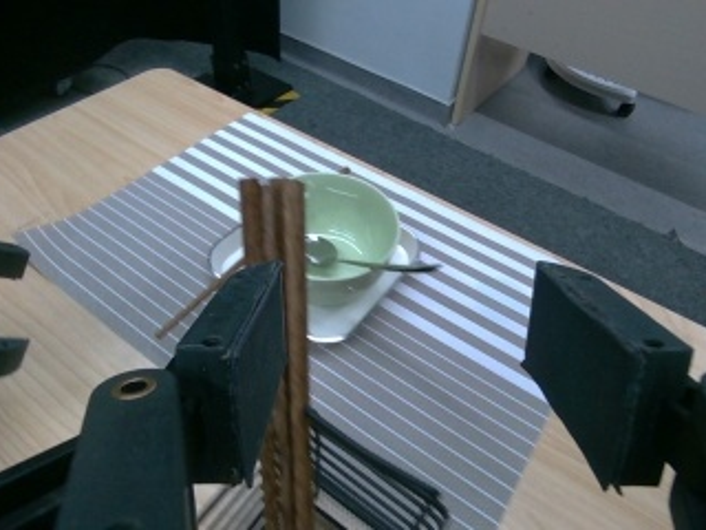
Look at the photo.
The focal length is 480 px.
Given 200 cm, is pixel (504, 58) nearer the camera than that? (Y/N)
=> Y
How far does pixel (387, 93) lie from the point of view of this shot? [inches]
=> 67.3 in
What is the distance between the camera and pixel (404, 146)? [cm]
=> 153.6 cm
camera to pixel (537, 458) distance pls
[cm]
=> 33.6 cm
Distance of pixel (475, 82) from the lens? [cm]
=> 157.5 cm
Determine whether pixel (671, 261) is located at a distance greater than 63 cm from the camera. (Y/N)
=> Y
